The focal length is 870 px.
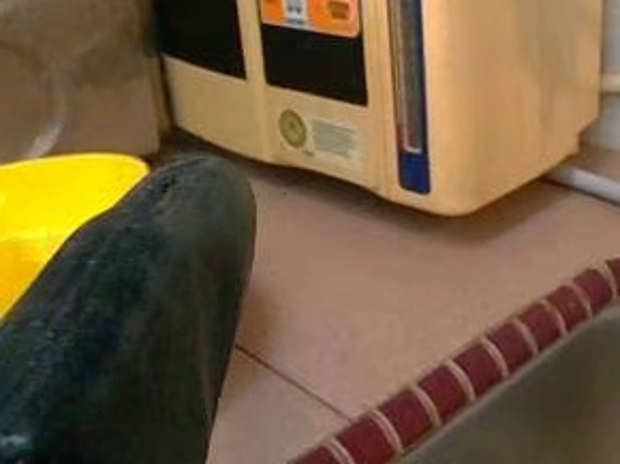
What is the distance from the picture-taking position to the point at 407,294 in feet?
1.18

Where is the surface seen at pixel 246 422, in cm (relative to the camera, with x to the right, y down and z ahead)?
(-2.0, 6.3, 29.7)

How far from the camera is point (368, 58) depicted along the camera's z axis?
0.36 m

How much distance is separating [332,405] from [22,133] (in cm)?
24.4

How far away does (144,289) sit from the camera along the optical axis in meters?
0.07

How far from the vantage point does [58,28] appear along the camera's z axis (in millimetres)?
443

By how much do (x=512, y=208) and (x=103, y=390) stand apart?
368 millimetres

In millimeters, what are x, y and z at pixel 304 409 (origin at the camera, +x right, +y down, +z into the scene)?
(-1, 60, 301)

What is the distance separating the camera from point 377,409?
295mm

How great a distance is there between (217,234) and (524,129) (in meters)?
0.31

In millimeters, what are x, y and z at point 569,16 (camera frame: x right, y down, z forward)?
(122, -101, 386)

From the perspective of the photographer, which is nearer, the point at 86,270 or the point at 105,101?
the point at 86,270

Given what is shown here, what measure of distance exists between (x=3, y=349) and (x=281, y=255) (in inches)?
12.97

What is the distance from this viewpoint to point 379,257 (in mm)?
386

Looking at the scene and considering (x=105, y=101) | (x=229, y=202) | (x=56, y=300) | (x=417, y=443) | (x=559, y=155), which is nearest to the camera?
(x=56, y=300)

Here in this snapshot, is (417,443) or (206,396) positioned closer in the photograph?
(206,396)

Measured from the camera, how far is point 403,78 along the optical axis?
35.7cm

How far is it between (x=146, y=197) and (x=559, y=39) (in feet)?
1.10

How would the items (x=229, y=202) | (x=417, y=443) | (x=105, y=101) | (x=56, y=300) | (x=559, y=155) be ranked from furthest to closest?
(x=105, y=101) → (x=559, y=155) → (x=417, y=443) → (x=229, y=202) → (x=56, y=300)

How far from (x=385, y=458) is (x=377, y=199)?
0.18 m

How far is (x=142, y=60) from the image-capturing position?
478mm

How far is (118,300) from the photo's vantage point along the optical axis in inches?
2.77
